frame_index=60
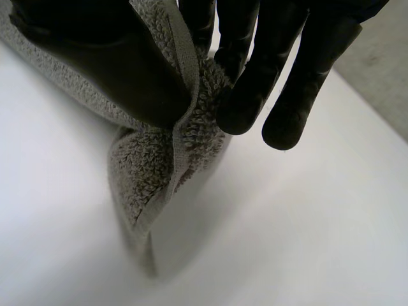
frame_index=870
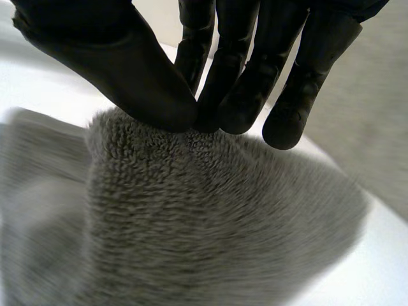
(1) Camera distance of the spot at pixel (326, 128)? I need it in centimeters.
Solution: 67.0 centimeters.
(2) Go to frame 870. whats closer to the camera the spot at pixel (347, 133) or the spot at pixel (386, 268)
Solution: The spot at pixel (386, 268).
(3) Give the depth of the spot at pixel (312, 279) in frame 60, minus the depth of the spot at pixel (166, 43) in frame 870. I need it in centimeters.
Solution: -54.5 centimeters.
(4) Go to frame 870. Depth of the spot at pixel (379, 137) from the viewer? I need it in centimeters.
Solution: 58.2 centimeters.
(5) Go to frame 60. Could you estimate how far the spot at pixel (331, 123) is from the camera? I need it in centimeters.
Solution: 51.4 centimeters.
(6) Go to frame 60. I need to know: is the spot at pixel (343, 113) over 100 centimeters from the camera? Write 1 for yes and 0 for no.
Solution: 0
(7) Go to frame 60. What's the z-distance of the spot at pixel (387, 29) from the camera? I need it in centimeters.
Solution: 55.9 centimeters.
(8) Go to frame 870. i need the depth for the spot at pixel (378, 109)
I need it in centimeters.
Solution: 58.1 centimeters.
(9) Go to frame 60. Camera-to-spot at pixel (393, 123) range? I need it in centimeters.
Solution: 60.6 centimeters.
